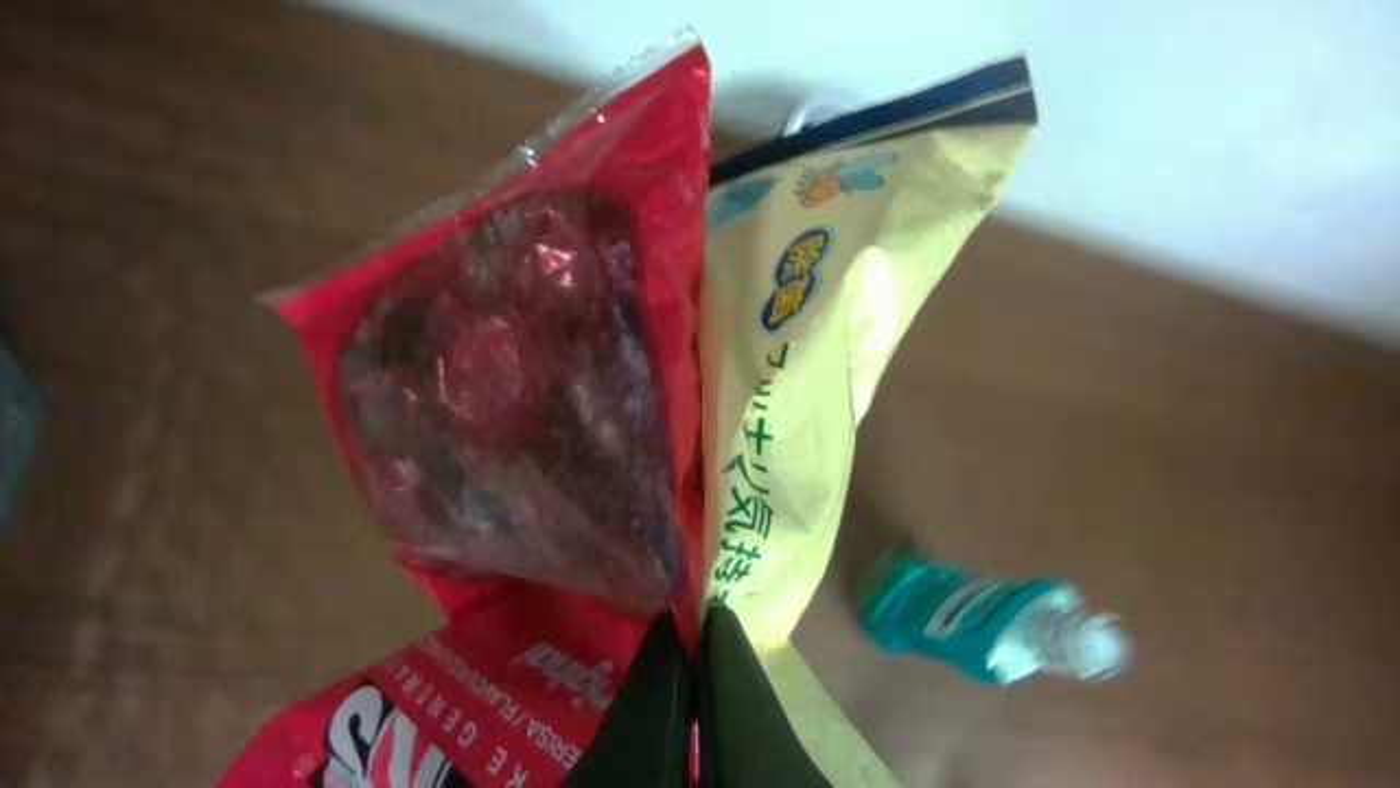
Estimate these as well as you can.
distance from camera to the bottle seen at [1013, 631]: 379 millimeters
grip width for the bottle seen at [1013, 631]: 58 millimeters
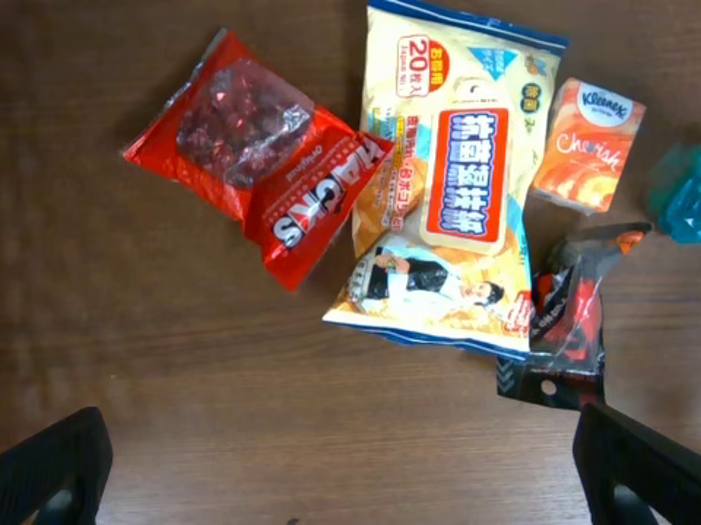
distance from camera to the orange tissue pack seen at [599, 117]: 300 millimeters
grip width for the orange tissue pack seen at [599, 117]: 50 millimeters
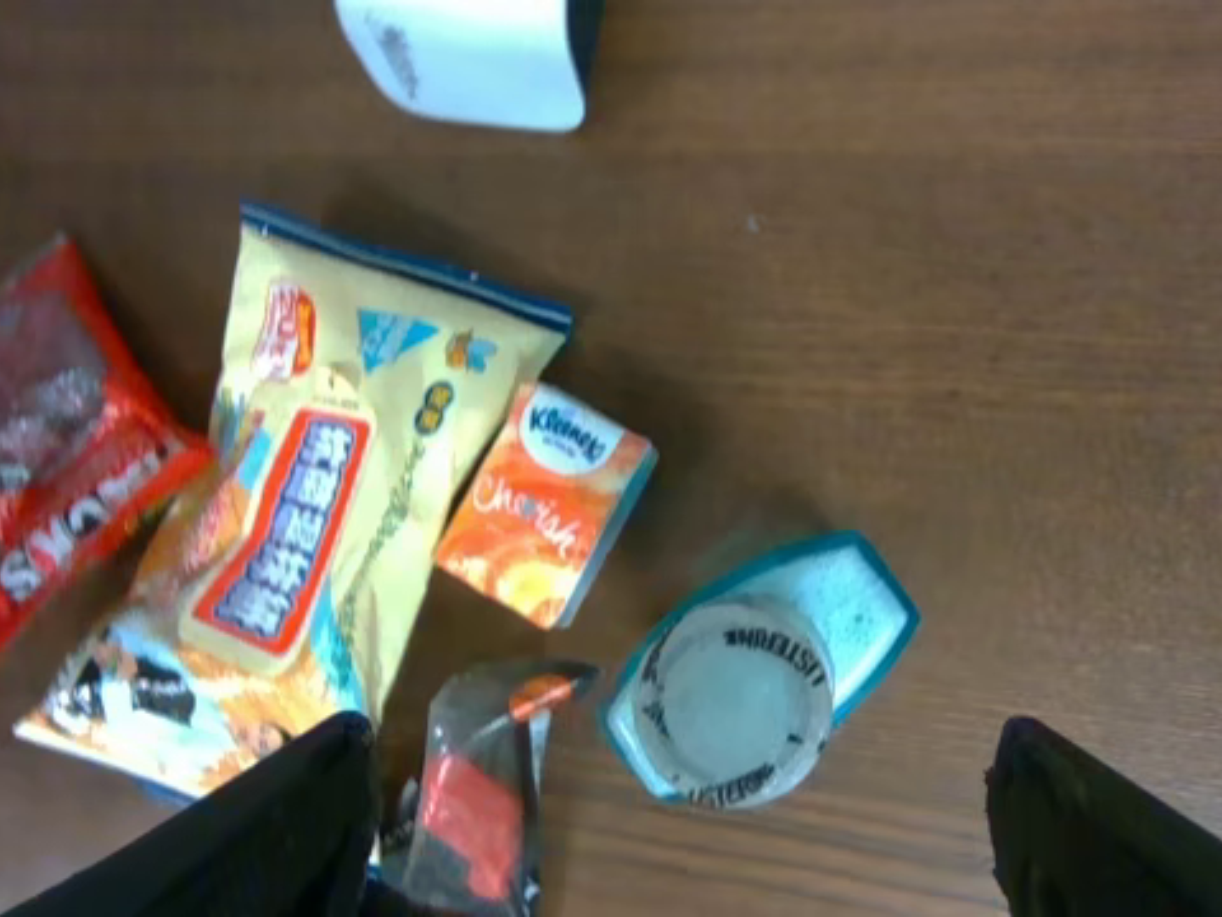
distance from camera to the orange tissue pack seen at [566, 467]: 288 millimeters
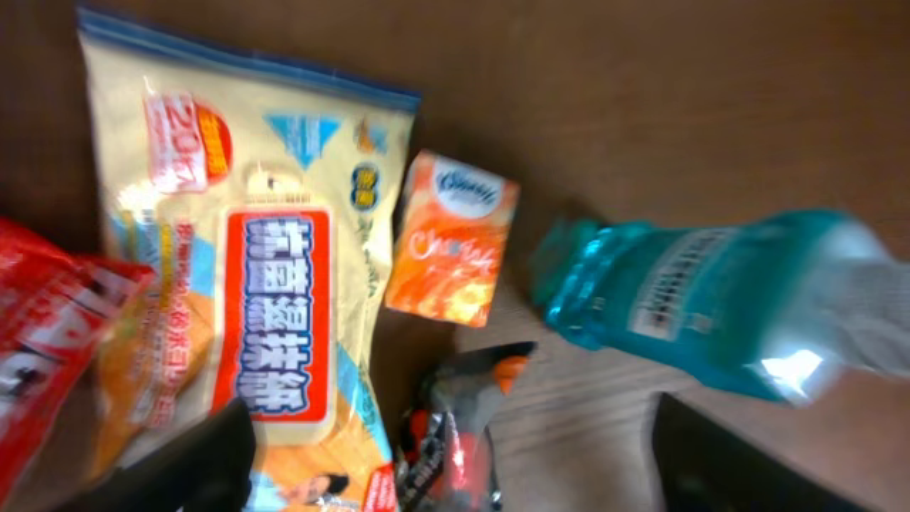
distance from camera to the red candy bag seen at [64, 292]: 168 millimeters
